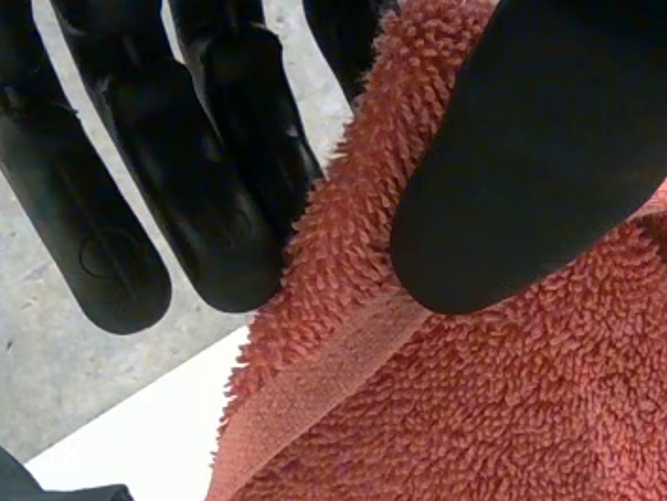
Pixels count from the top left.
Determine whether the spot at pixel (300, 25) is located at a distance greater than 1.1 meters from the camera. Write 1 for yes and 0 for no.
0

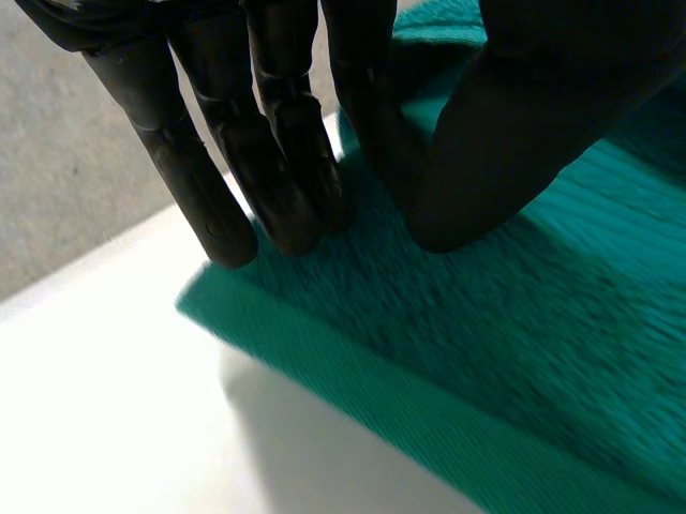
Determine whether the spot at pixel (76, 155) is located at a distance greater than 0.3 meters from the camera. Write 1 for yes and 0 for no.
1

